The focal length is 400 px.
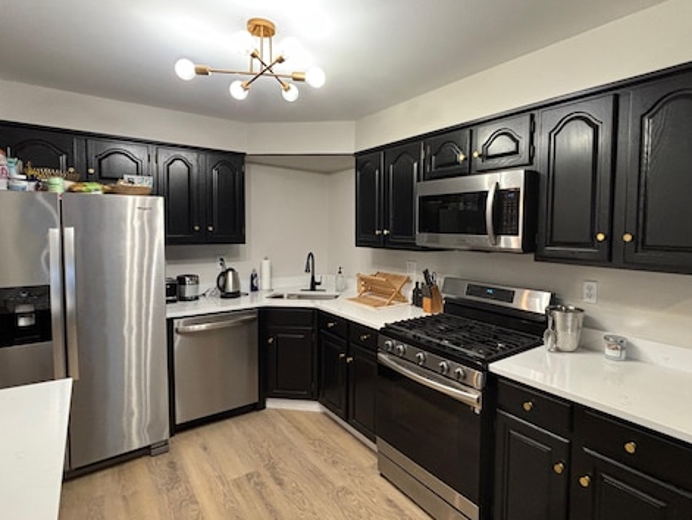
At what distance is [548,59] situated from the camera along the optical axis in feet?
6.49

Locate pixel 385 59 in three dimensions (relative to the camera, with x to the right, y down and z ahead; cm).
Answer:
(24, -114, 223)

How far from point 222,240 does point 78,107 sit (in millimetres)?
1384

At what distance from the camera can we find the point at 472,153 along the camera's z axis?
2.33 metres

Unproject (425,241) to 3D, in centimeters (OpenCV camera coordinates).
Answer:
(53, -12, 256)

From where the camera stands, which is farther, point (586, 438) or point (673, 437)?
point (586, 438)

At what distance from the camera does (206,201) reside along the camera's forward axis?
11.7 ft

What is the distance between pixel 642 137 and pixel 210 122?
3190 mm

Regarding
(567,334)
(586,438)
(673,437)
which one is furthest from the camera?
(567,334)

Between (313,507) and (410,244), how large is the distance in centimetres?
171

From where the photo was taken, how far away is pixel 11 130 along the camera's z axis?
2.85 m

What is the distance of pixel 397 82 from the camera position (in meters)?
2.59

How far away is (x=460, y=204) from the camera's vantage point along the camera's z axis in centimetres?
231

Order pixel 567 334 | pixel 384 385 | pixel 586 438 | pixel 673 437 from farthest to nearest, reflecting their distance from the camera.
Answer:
pixel 384 385, pixel 567 334, pixel 586 438, pixel 673 437

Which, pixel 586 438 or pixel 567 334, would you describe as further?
pixel 567 334

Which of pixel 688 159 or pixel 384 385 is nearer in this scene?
pixel 688 159

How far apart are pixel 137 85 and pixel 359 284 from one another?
2235 mm

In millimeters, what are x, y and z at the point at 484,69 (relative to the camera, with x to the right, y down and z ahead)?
(843, -1151, 2321)

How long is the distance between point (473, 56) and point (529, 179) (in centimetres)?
78

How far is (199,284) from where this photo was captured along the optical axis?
12.3 ft

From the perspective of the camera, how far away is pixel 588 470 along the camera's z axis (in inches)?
58.8

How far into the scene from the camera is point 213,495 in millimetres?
2442

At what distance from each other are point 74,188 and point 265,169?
1.74 metres
